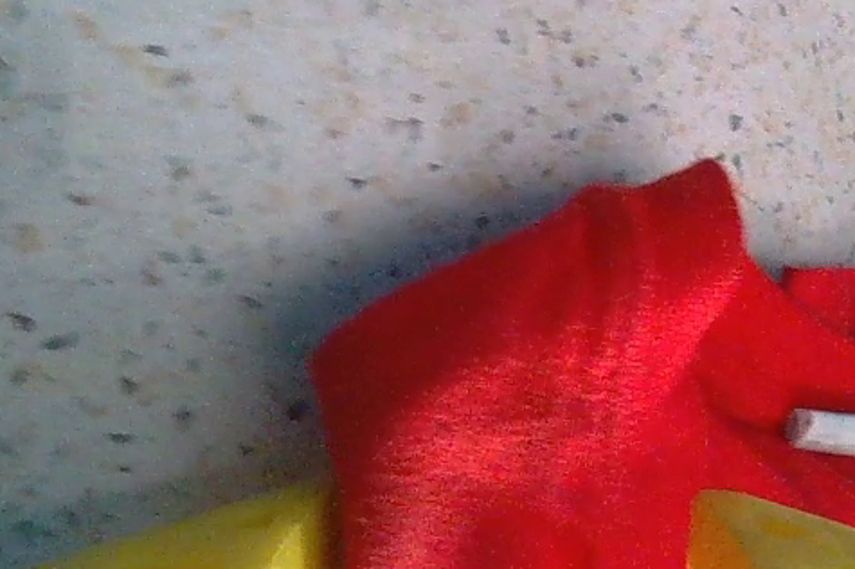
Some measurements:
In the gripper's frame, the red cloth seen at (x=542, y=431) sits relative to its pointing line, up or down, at 0.8 cm up.
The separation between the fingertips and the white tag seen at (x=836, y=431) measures 10.1 cm.
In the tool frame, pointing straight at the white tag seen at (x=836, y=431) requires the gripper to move down.
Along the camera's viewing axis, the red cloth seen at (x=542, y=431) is 9.8 cm out.
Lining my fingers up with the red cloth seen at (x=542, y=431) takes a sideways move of 0.4 cm to the right.
